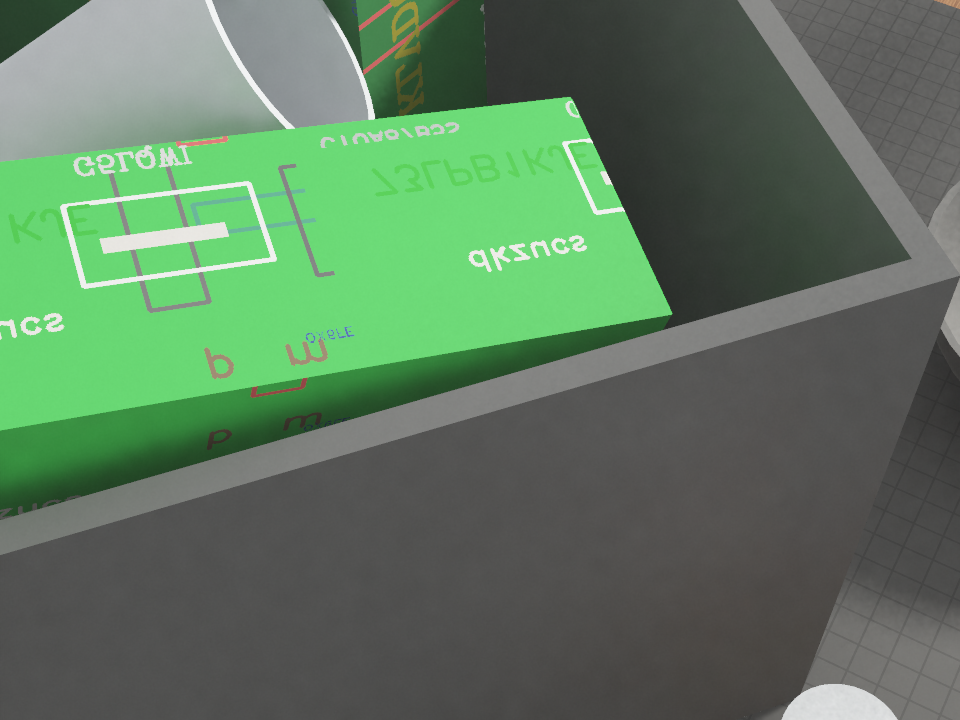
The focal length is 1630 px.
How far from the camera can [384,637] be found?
404mm

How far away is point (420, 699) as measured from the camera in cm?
43.9

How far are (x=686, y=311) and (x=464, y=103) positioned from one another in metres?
0.10

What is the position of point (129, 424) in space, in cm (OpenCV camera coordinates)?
(-7.1, 1.3, 32.8)

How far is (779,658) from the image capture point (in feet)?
1.66

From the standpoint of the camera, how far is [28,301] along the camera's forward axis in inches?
13.02

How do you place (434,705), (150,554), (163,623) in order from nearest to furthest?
(150,554)
(163,623)
(434,705)

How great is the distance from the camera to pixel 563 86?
0.58m

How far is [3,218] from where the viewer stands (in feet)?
1.12

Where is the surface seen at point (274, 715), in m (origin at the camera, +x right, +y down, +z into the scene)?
(-0.053, 0.091, 0.416)

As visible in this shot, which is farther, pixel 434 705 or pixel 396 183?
pixel 434 705

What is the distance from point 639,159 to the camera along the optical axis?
20.61 inches

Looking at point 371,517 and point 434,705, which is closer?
point 371,517

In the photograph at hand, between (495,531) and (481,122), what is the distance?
97 millimetres

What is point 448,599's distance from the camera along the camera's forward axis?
40.0 cm

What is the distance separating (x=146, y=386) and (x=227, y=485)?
2.6 cm

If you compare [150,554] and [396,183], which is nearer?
[150,554]

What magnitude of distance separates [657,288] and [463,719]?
0.507 feet

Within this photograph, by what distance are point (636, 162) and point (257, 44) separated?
145 millimetres

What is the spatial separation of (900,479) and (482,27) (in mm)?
235

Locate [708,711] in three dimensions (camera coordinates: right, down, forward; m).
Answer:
(0.073, 0.113, 0.522)

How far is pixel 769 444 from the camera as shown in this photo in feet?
1.30

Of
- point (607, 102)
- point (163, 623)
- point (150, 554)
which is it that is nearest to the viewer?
point (150, 554)
